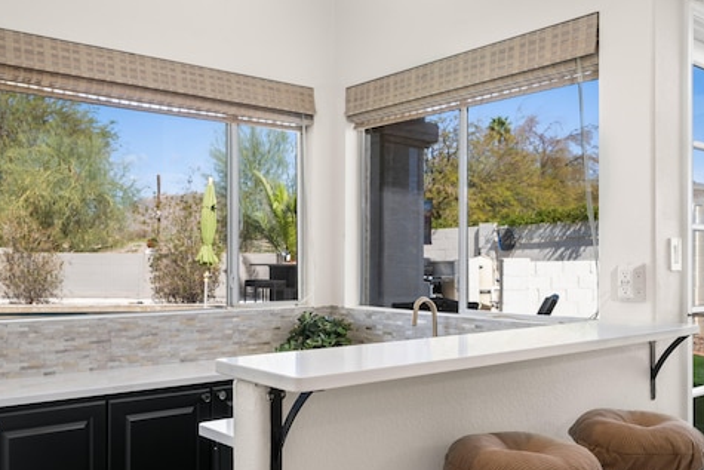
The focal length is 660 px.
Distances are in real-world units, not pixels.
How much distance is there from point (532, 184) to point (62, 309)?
2.30 meters

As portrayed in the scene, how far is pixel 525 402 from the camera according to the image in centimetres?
214

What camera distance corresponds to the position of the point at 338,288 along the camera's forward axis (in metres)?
3.98

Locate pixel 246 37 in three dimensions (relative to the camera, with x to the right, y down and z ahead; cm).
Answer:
(-59, -109, 366)

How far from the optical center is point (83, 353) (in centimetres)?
297

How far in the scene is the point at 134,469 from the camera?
100 inches

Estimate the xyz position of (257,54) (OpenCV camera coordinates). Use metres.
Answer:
(-0.54, -1.01, 3.70)

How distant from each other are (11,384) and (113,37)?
1.68 m

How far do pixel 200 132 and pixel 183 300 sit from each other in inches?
36.0

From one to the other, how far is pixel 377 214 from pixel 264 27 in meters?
1.26

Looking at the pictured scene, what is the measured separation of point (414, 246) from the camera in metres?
3.75

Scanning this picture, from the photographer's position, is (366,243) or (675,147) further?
(366,243)

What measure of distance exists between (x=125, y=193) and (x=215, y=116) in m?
0.67

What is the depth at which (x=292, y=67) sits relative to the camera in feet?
12.7

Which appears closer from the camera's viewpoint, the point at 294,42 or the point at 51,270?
the point at 51,270

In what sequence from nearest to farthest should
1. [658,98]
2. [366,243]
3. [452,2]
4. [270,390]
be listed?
[270,390], [658,98], [452,2], [366,243]

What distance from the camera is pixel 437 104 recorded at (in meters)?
3.49

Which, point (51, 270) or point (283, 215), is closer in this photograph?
point (51, 270)

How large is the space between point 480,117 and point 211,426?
221 centimetres

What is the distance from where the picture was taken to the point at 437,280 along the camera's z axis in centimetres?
358

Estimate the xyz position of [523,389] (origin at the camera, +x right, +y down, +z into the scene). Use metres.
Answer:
(0.56, 0.50, 2.14)

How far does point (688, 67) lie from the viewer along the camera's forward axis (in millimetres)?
2772

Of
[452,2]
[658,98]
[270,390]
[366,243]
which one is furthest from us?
[366,243]
